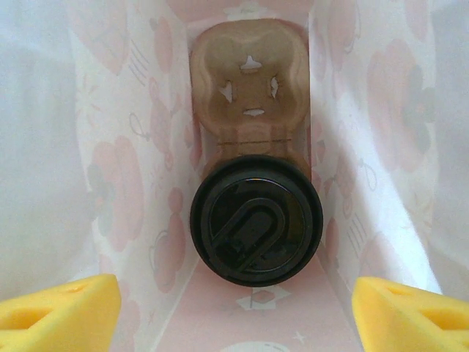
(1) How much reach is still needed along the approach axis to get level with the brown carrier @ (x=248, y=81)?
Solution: 0.248 metres
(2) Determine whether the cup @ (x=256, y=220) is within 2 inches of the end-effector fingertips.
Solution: no
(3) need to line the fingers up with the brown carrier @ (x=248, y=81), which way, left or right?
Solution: right
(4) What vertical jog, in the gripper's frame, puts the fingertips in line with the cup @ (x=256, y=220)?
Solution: down: 0.027 metres
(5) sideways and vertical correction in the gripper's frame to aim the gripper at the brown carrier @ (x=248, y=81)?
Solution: right: 0.012 metres, up: 0.039 metres
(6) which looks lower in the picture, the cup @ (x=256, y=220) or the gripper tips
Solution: the gripper tips
